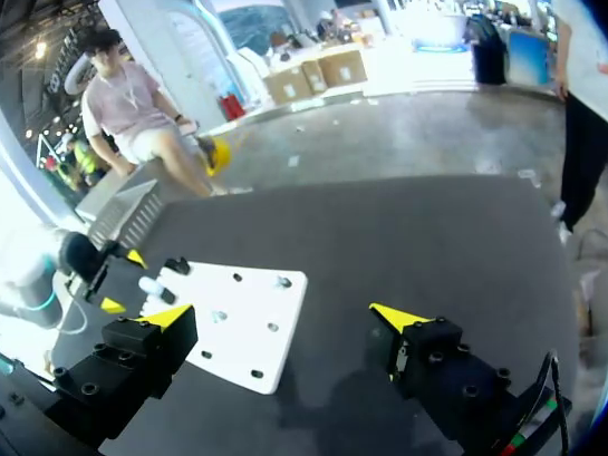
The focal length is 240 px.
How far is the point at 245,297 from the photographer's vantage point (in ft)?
0.992

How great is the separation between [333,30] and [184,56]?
101.69 inches

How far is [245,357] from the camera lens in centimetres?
24.4

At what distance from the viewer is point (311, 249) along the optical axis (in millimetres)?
329

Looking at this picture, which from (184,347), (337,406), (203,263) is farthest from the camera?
(203,263)

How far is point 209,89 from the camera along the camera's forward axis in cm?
280.2

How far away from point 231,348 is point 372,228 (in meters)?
0.243

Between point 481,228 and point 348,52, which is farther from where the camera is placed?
point 348,52

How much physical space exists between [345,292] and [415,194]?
0.590 ft

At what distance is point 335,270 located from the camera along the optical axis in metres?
0.294

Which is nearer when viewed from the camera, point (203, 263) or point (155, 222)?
point (203, 263)

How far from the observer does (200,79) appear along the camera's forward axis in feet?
8.613

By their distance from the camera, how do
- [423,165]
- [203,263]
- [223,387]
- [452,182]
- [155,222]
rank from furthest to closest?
[423,165], [155,222], [203,263], [452,182], [223,387]

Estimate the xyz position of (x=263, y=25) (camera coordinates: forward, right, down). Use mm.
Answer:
(2805, -610, -3386)

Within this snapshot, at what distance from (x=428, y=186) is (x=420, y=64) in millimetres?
3284

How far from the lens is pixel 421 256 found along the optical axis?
26.0cm

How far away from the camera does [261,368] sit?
0.229 meters

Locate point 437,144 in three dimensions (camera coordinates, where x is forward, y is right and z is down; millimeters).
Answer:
(1450, 983, -604)

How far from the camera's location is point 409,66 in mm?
2361

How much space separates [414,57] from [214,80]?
3041mm

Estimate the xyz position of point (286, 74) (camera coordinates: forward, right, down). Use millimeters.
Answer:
(2458, -196, -1894)

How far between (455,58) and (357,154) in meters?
2.717
